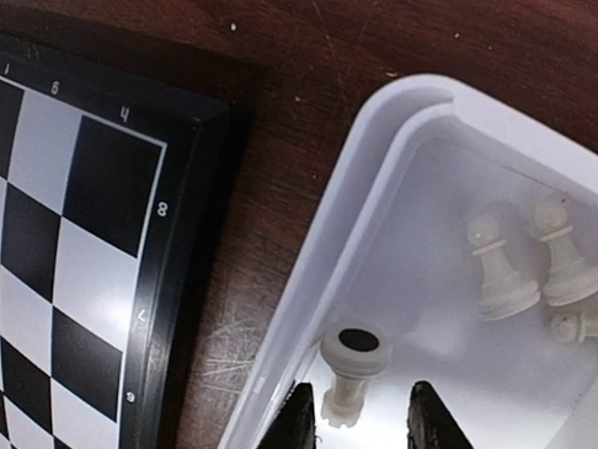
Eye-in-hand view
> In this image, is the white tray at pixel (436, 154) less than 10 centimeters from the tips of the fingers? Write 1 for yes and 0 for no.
1
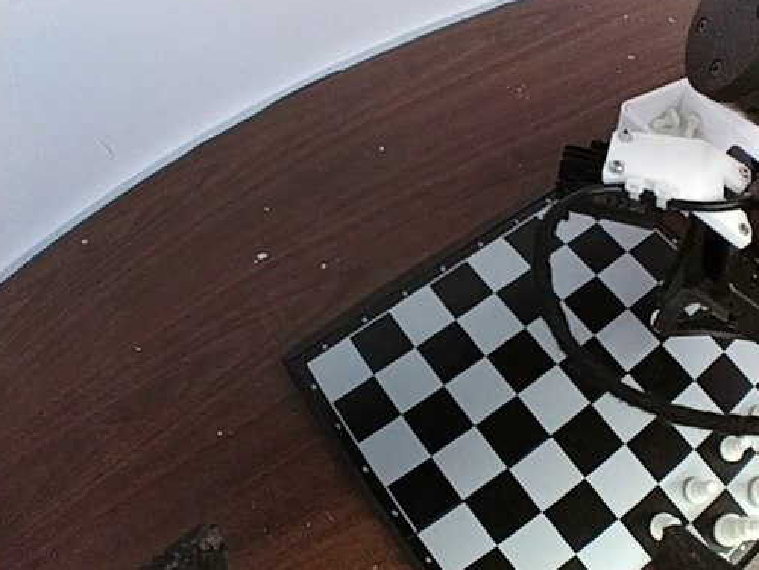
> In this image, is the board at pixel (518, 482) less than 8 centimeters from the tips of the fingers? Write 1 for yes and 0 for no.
0
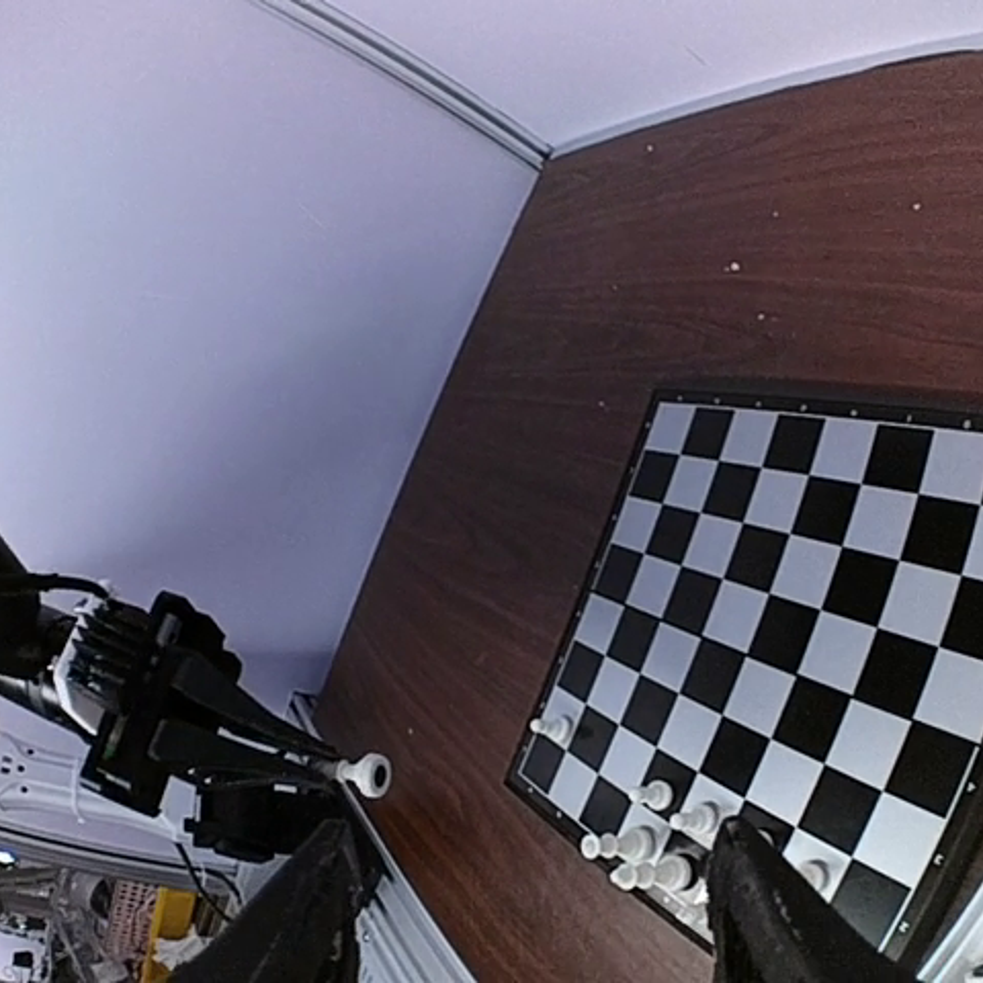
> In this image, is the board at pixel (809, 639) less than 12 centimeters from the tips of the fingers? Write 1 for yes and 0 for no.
0
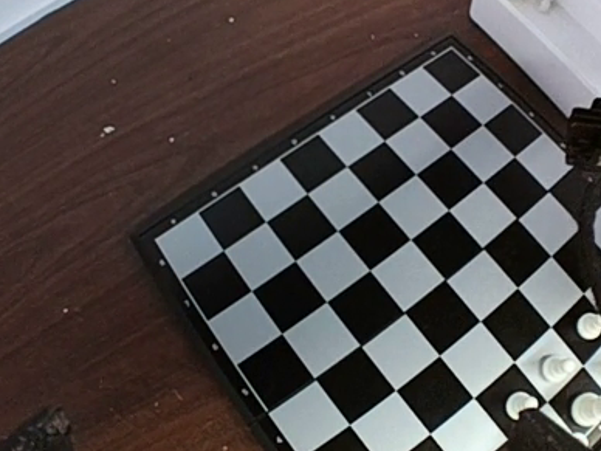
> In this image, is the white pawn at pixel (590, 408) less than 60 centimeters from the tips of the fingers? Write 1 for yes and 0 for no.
1
